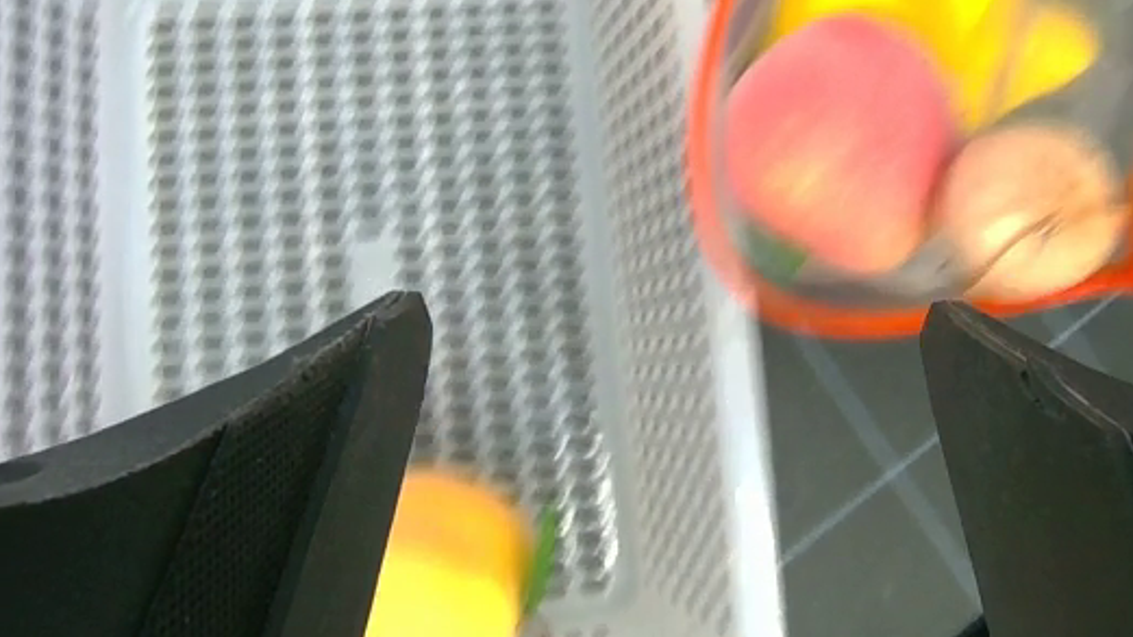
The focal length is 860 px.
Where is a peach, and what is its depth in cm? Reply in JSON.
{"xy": [833, 142], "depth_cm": 23.3}
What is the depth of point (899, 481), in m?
0.370
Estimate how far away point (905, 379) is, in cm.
37.7
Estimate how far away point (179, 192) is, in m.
0.346
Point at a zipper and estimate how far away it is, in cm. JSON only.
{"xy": [703, 133], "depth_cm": 22.8}
